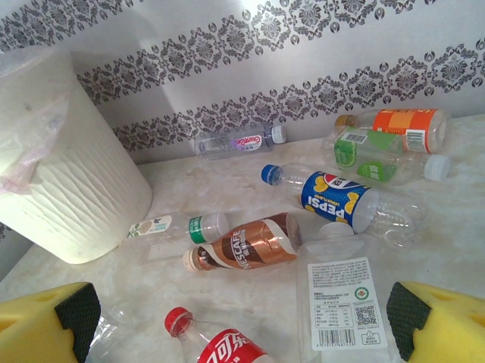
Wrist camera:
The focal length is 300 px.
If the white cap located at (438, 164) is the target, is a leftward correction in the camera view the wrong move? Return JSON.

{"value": "yes"}

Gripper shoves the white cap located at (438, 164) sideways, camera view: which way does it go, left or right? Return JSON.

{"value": "right"}

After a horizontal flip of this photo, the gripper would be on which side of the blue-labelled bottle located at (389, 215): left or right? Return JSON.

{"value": "right"}

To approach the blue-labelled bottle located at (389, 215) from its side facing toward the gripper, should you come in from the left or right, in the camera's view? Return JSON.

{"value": "left"}

